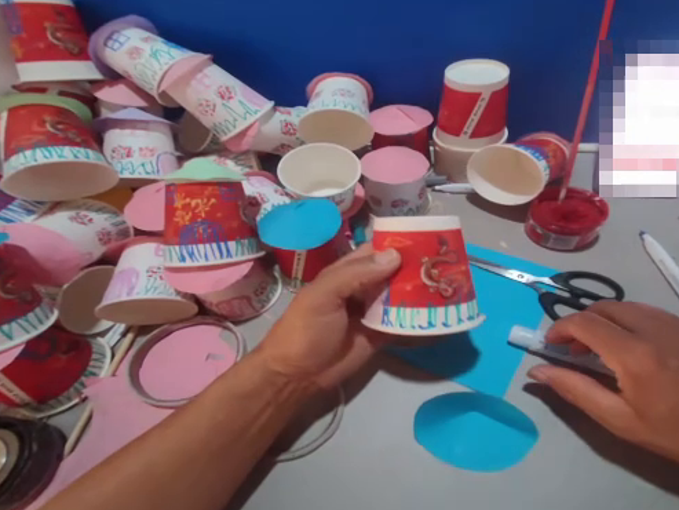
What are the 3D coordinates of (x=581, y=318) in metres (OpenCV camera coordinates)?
(0.145, 0.050, 0.256)

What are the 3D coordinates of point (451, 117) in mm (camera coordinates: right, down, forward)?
(101, -163, 369)

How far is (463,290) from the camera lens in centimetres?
25.5

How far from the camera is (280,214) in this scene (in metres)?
0.332

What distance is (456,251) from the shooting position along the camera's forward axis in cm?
25.4

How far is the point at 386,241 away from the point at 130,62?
30.5cm

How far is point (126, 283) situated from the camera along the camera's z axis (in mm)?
348

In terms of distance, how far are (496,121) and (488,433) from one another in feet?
1.036

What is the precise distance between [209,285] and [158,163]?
16.2 centimetres

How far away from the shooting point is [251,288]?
358 millimetres

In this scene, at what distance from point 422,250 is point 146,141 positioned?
0.931 ft

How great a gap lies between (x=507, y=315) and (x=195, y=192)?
263 millimetres

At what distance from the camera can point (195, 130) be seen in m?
0.439

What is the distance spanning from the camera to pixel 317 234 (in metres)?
0.325

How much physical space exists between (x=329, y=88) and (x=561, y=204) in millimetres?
247

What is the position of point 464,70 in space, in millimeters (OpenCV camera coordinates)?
(106, -206, 340)

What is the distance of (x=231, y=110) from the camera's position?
0.370 m

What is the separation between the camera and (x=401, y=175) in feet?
1.224
